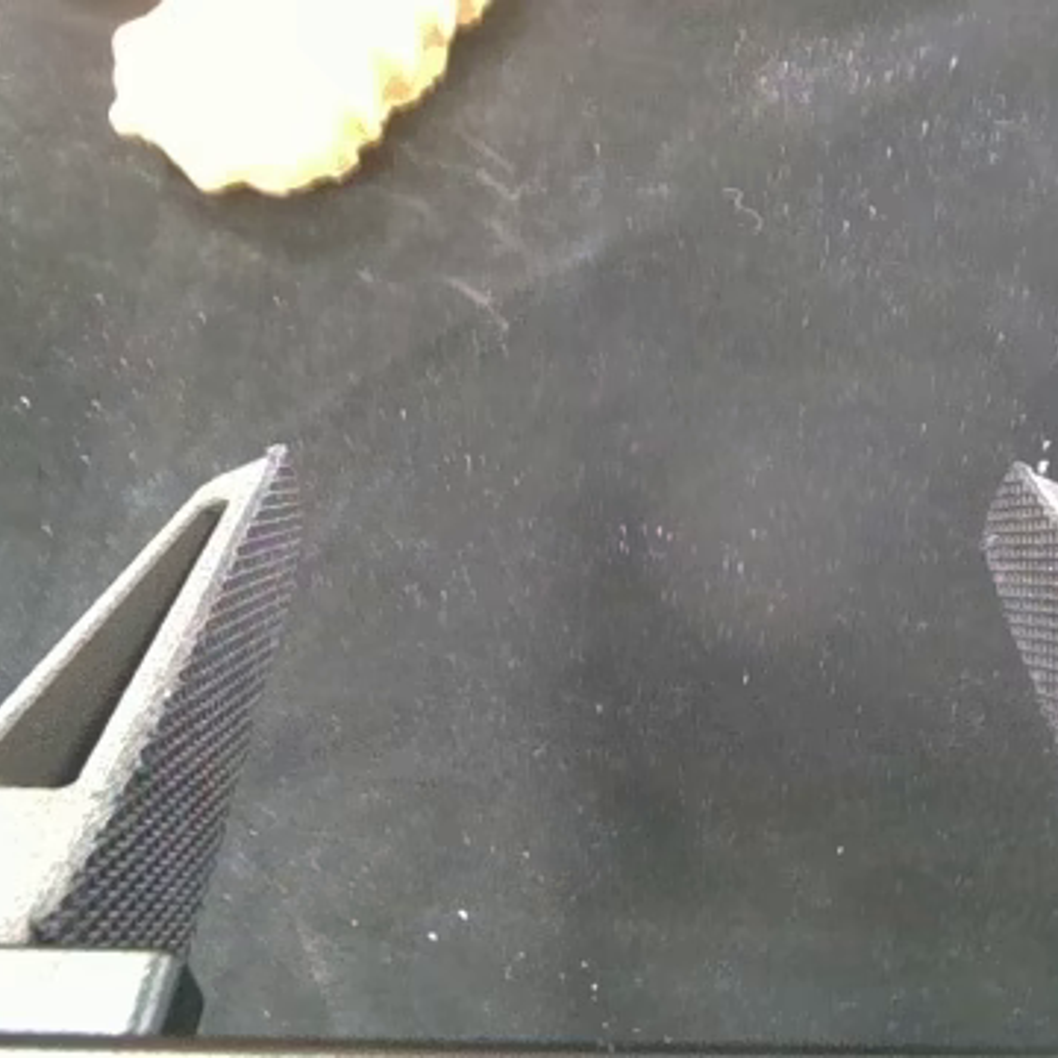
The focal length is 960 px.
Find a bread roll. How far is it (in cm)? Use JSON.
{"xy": [289, 86], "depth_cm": 21.9}
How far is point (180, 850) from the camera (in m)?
0.086
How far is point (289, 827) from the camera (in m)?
0.174
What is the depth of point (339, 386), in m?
0.210
